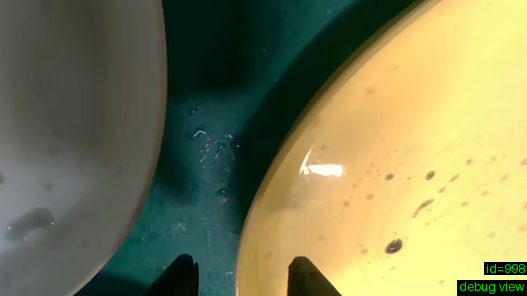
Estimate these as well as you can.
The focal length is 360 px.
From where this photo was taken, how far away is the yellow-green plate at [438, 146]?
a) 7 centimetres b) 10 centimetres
b
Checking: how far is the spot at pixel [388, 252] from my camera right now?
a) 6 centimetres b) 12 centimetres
b
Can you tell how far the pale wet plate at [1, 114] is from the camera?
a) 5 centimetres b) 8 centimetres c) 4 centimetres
b
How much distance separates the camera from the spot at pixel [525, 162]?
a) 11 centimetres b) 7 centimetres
a
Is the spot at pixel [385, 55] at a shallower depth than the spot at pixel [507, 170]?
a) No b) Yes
b
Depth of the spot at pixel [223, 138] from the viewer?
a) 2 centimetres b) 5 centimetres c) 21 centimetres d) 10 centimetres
d
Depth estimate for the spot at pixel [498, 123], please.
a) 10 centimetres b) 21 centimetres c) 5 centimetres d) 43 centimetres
a
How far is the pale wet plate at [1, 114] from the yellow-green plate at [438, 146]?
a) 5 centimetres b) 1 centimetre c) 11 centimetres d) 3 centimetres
c
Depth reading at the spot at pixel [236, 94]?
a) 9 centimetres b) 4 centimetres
a
